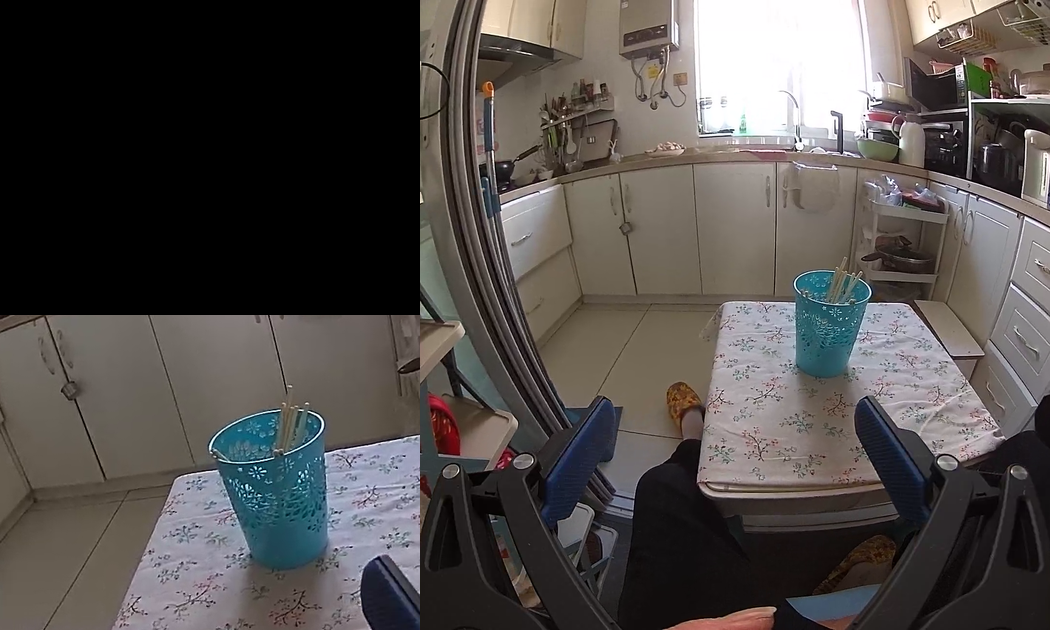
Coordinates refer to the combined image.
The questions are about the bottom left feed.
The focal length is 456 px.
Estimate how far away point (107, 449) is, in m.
1.67
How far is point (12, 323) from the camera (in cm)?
152.4
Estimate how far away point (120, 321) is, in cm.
143.5
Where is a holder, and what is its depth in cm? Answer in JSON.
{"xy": [274, 487], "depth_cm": 45.9}
